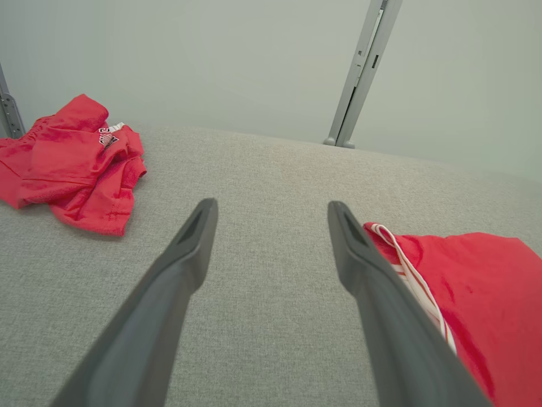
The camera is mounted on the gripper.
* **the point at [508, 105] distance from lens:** 827 mm.
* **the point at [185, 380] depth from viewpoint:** 195 mm.
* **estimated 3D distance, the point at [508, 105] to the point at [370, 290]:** 1083 mm.
